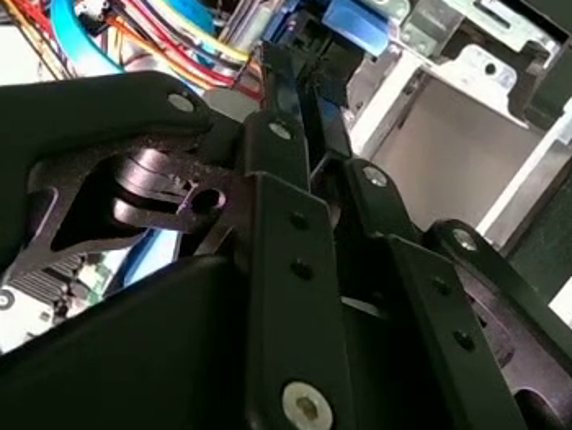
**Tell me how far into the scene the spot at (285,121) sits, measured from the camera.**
About 129 mm.

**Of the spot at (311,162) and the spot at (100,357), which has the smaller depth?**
The spot at (100,357).

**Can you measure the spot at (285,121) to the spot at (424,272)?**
About 46 mm.

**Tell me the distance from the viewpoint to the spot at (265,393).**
About 66 mm.

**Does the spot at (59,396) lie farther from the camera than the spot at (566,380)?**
No.

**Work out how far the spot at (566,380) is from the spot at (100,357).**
About 70 mm.

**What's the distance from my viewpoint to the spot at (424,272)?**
About 98 mm.

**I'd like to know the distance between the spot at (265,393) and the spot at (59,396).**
About 20 mm.

